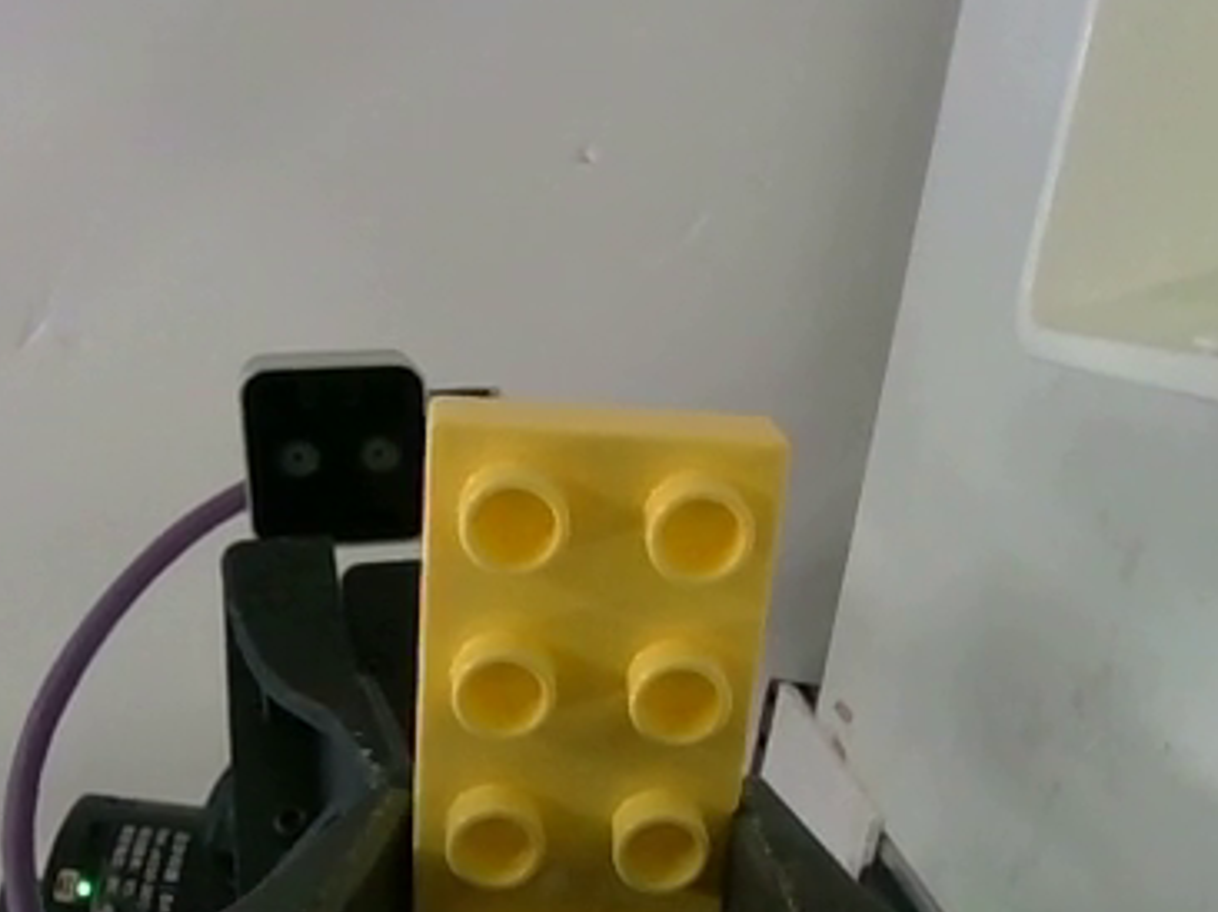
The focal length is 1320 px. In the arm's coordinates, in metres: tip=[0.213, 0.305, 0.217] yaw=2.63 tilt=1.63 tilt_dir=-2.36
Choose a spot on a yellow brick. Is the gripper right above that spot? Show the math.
Yellow brick: pixel (600, 537)
Spot straight below the gripper: right of the picture
Error right in the picture ~ 0.039 m (measured in the arm's xy plane; from this camera angle, the point appears left of the landing spot)
Error up in the picture ~ -0.009 m
Picture right, in the arm's axes = (cos(yaw), sin(yaw)) = (cos(2.63), sin(2.63)) = (-0.872, 0.490)
Picture up, in the arm's axes = (-sin(yaw), cos(yaw)) = (-0.490, -0.872)
Move = error right * picture right + error up * picture up = 0.039 * (-0.872, 0.490) + (-0.009) * (-0.490, -0.872) = (-0.030, 0.027) m
Target = tip + move = (0.213, 0.305) + (-0.030, 0.027) = (0.183, 0.332) m
Length of the move = sqrt((-0.030)**2 + 0.027**2) = 0.040 m
Lined up (within 0.02 m)? 0.040 >= 0.02, so no
